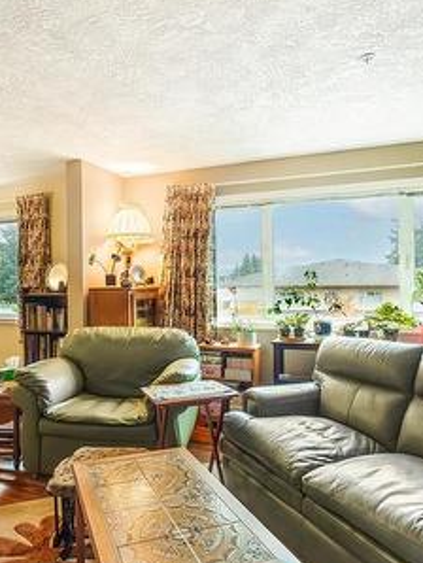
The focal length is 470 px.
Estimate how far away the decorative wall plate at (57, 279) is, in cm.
461.7
